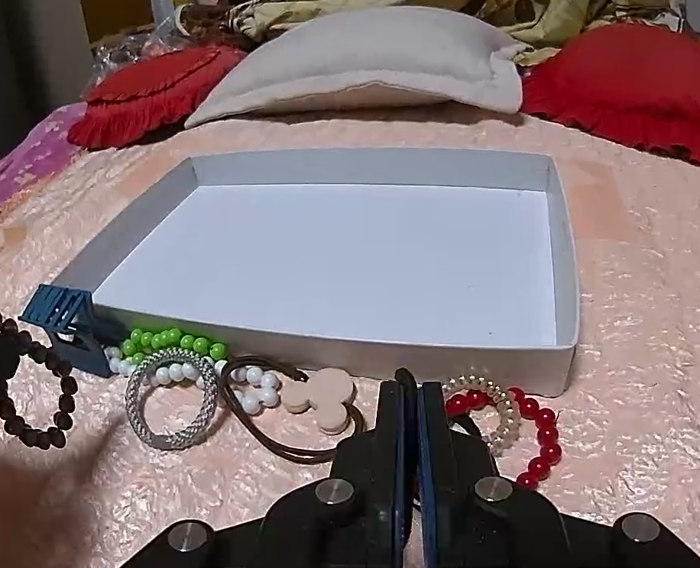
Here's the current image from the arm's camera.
### Give me the depth of pixel <390, 543>.
0.067 m.

### Give me the depth of pixel <429, 164>.
0.370 m.

### Give me the depth of pixel <18, 203>.
0.543 m.

